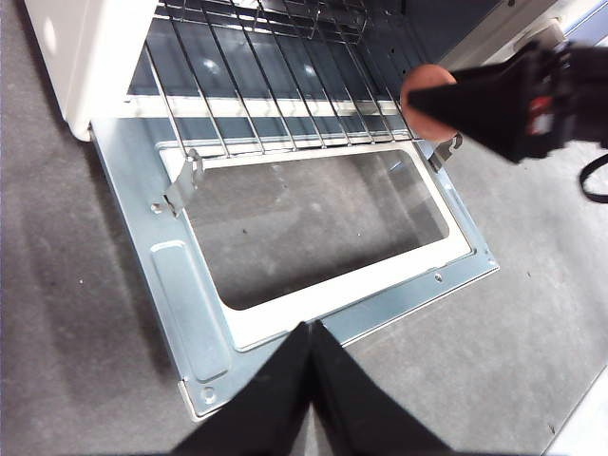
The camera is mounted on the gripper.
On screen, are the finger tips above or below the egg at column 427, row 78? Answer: below
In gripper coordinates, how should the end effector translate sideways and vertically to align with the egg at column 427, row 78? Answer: right 8 cm, up 6 cm
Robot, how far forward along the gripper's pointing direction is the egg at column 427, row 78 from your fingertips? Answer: 22 cm
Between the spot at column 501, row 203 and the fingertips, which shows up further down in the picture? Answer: the fingertips
